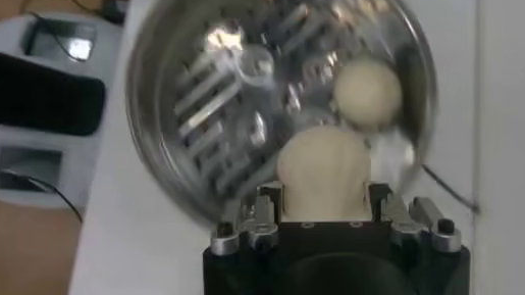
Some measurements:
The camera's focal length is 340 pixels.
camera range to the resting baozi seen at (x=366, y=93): 35.0 cm.
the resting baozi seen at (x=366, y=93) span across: 7.6 cm.
